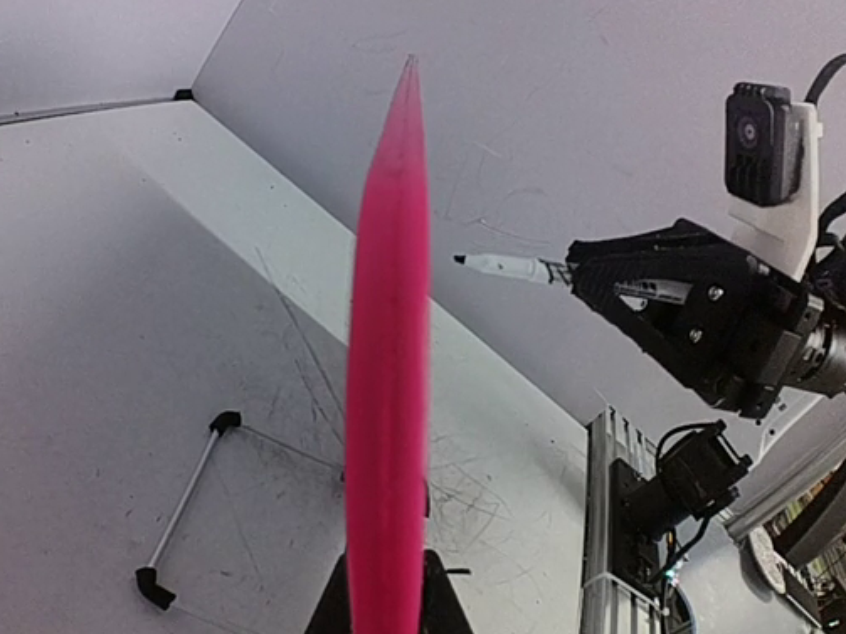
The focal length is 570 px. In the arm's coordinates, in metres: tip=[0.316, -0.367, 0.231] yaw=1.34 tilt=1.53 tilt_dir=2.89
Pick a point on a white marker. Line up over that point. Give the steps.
White marker: at (535, 271)
Going straight down, the gripper lands: below the picture
Gap right in the picture ≈ 0.061 m
Gap up in the picture ≈ 0.153 m
Picture right, in the arm's axes = (cos(yaw), sin(yaw)) = (cos(1.34), sin(1.34)) = (0.229, 0.973)
Picture up, in the arm's axes = (-sin(yaw), cos(yaw)) = (-0.973, 0.229)
Move = gap right · picture right + gap up · picture up = 0.061 · (0.229, 0.973) + 0.153 · (-0.973, 0.229) = (-0.135, 0.094) m
Goal = tip + move = (0.316, -0.367) + (-0.135, 0.094) = (0.181, -0.273) m
Length of the move = √((-0.135)² + 0.094²) = 0.165 m
Already lined up (within 0.02 m)? 0.165 ≥ 0.02, so no
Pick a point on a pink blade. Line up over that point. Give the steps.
Pink blade: at (391, 559)
Going straight down, the gripper lands: below the picture
Gap right in the picture ≈ -0.020 m
Gap up in the picture ≈ -0.021 m, after correcting for the viewing angle (in raw pixels, the point is above the landing spot)
Picture right, in the arm's axes = (cos(yaw), sin(yaw)) = (cos(1.34), sin(1.34)) = (0.229, 0.973)
Picture up, in the arm's axes = (-sin(yaw), cos(yaw)) = (-0.973, 0.229)
Move = gap right · picture right + gap up · picture up = -0.020 · (0.229, 0.973) + (-0.021) · (-0.973, 0.229) = (0.016, -0.024) m
Goal = tip + move = (0.316, -0.367) + (0.016, -0.024) = (0.332, -0.391) m
Length of the move = √(0.016² + (-0.024)²) = 0.029 m
Already lined up (within 0.02 m)? 0.029 ≥ 0.02, so no
